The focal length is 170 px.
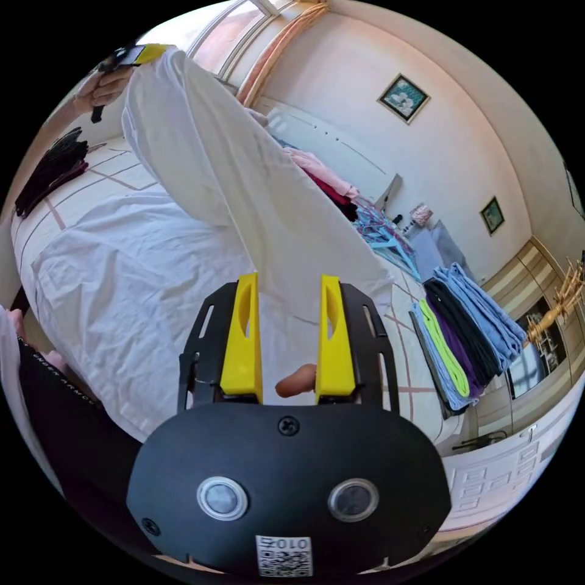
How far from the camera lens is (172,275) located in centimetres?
21.1

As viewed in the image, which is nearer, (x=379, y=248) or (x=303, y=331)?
(x=303, y=331)

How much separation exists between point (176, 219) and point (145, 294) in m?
0.171

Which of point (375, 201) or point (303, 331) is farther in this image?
point (375, 201)

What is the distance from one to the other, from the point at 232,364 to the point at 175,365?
15.5cm

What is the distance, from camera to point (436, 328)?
17.60 inches

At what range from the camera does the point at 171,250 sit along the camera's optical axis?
22.9 centimetres

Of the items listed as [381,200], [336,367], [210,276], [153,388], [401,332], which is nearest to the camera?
[336,367]

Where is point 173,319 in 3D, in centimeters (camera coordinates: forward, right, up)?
(18.5, -15.2, -2.6)

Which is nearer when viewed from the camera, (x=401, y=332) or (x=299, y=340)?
(x=299, y=340)

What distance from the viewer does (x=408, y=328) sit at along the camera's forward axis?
481 mm

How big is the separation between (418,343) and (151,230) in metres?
0.763

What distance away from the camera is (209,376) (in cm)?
6.2

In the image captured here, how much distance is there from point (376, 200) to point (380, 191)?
14.6cm

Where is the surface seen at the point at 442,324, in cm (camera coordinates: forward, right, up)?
(43.3, 49.4, -8.7)

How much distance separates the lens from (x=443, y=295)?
43.2cm

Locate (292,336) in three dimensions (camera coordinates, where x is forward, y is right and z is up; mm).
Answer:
(252, -1, -57)

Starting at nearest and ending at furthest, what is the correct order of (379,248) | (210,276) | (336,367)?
(336,367) < (210,276) < (379,248)

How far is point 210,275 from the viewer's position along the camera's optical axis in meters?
0.243

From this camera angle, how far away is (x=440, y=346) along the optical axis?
41.0 centimetres

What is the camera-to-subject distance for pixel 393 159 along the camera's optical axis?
1.498 metres

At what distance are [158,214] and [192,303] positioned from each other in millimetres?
219

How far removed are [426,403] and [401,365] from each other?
0.146 meters
